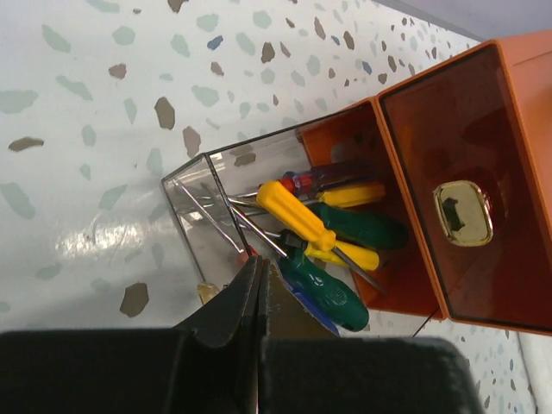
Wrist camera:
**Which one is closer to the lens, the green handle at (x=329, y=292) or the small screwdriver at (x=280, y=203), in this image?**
The small screwdriver

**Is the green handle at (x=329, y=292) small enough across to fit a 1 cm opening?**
No

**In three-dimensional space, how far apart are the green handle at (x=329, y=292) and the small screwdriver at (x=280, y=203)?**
Approximately 7.9 cm

